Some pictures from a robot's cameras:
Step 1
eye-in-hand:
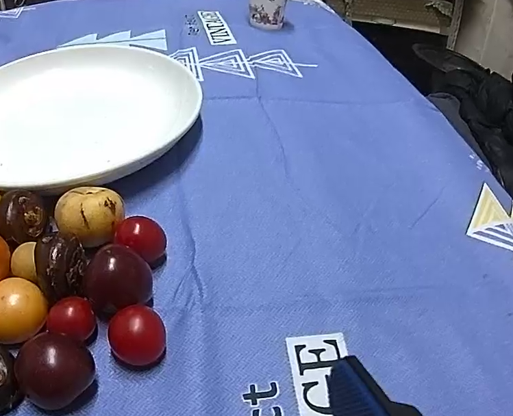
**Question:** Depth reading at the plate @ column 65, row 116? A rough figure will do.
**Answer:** 38 cm

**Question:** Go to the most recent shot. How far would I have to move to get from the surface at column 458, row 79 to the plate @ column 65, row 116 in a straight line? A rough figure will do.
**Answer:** 129 cm

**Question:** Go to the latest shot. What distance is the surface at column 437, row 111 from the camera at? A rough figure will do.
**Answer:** 48 cm

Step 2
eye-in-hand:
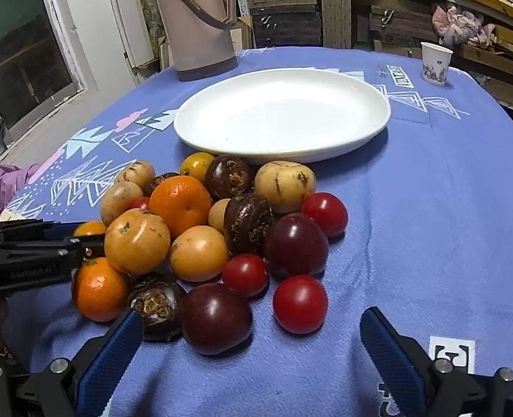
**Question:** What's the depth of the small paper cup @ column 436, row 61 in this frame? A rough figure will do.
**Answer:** 38 cm

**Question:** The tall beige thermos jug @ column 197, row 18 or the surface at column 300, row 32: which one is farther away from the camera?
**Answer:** The surface at column 300, row 32

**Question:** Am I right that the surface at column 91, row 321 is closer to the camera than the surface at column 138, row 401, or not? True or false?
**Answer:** False

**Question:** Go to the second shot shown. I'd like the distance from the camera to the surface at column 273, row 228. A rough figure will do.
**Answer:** 15 cm

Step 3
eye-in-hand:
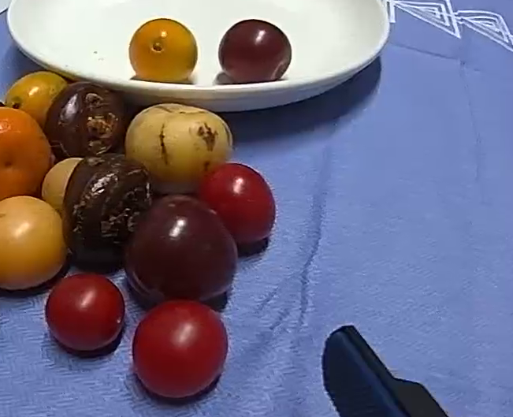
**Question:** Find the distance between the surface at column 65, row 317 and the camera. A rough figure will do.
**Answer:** 15 cm

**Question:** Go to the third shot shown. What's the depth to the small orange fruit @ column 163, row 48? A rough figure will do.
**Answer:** 24 cm

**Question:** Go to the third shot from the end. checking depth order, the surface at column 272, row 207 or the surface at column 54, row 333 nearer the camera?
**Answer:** The surface at column 54, row 333

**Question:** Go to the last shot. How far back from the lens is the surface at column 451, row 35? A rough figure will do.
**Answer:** 37 cm

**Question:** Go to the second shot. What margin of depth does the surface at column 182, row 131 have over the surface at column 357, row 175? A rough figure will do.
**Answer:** 4 cm

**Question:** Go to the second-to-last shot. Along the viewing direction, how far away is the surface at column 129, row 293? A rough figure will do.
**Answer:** 15 cm

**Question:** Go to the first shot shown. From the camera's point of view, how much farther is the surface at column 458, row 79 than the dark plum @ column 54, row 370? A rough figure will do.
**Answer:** 109 cm

